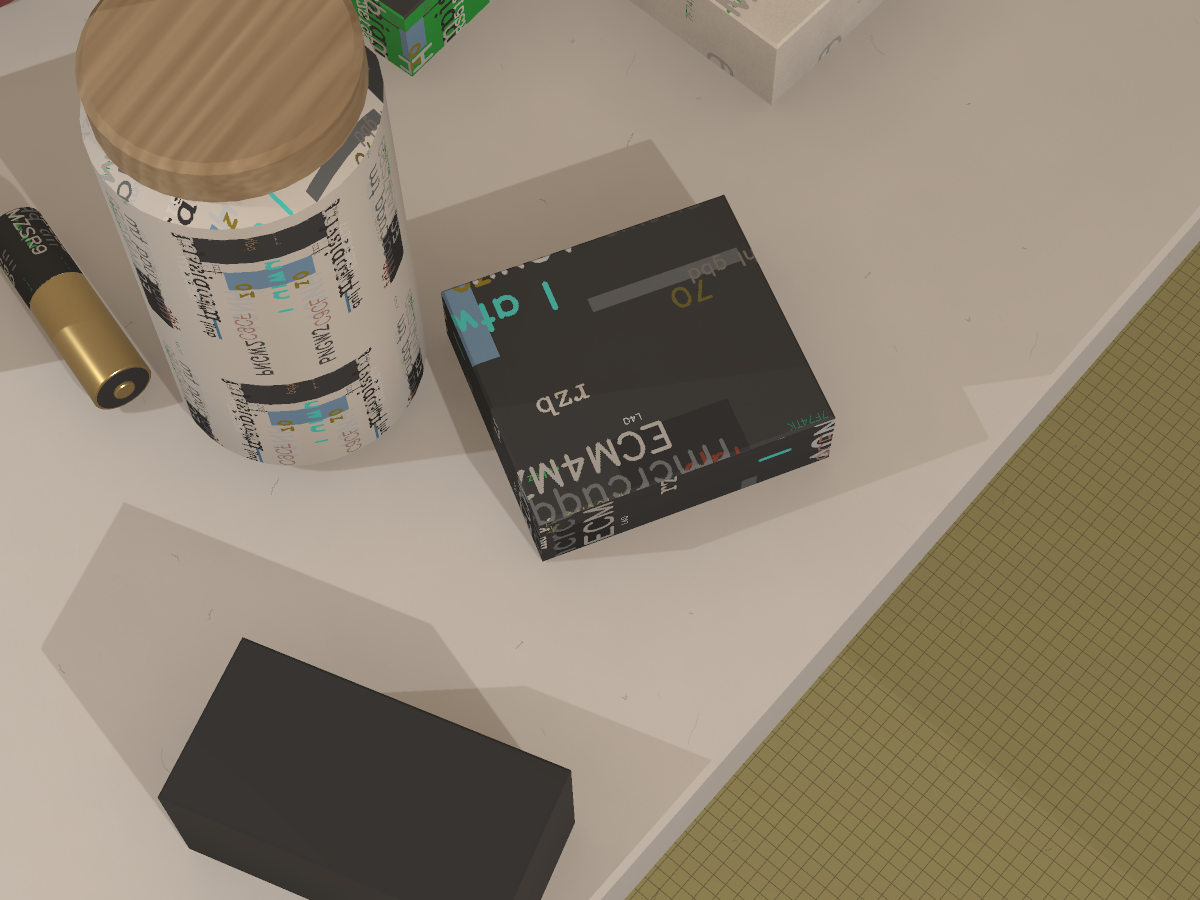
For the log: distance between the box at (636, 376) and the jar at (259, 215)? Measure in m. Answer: 0.138 meters
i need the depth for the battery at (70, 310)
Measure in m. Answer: 0.631 meters
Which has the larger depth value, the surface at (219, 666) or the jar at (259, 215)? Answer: the surface at (219, 666)
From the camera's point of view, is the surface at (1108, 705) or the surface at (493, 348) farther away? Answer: the surface at (1108, 705)
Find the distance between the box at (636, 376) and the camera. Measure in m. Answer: 0.611 meters
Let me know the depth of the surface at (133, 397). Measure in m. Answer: 0.637 meters
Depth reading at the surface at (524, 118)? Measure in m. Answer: 0.680 meters
